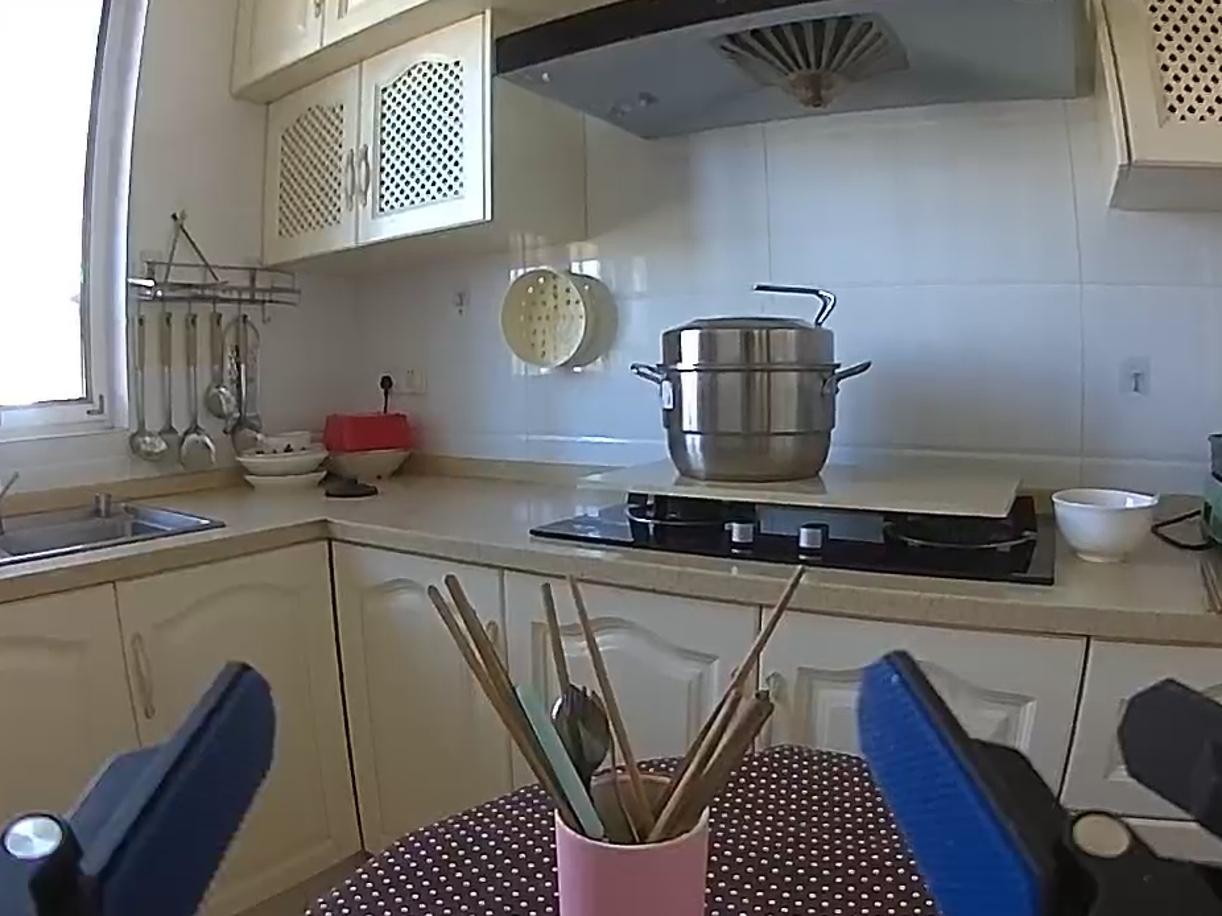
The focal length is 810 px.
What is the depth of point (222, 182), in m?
1.813
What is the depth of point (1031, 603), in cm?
77.6
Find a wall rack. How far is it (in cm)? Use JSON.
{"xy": [206, 292], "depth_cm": 178.3}
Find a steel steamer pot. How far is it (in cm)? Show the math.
Pixel: (746, 396)
Opposite edges: (663, 424), (868, 367)
Size in pixels = √((868 − 663)² + (424 − 367)²) = 213 px
Actual size ≈ 34.3 cm
Depth = focal length × actual size ÷ size in pixels = 810 × 34.3 ÷ 213 = 130.4 cm
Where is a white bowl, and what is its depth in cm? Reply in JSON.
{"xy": [1103, 519], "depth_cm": 86.6}
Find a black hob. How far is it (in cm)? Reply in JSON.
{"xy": [793, 536], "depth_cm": 112.0}
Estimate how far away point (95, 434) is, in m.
1.591
